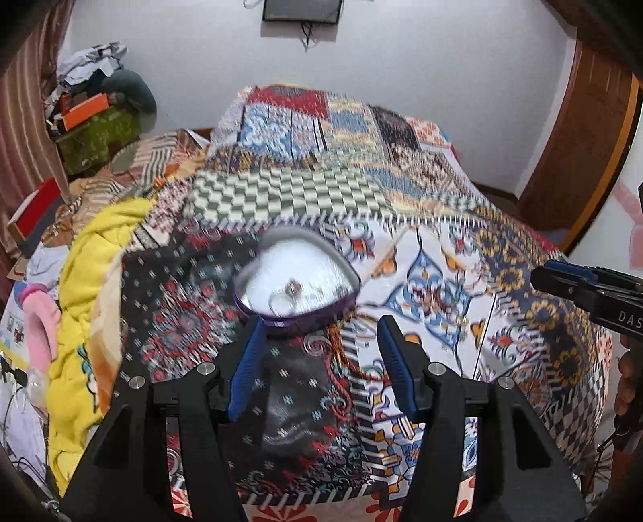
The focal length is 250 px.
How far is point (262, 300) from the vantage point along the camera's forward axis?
0.185 metres

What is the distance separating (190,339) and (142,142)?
1028mm

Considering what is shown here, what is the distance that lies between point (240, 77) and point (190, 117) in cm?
40.7

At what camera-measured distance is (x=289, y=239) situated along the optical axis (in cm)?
23.3

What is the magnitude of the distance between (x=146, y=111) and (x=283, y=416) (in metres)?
1.770

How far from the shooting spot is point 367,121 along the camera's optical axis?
0.650 metres

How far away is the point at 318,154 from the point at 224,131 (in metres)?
0.245

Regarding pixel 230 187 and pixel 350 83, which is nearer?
pixel 230 187

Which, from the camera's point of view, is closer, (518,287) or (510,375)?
(510,375)

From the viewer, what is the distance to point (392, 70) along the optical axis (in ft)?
3.609

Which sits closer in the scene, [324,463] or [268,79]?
[324,463]

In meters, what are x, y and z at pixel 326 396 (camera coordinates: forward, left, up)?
(0.155, -0.003, -0.097)

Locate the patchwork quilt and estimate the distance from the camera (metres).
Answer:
[442,249], 0.268 metres

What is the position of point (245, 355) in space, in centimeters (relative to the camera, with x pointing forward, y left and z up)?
(8.6, 2.9, -3.7)

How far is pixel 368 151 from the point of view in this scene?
1.869ft

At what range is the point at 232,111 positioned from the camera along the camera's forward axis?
55.1cm

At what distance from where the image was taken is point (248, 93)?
60.7 centimetres

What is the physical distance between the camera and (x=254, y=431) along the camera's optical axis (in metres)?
0.128
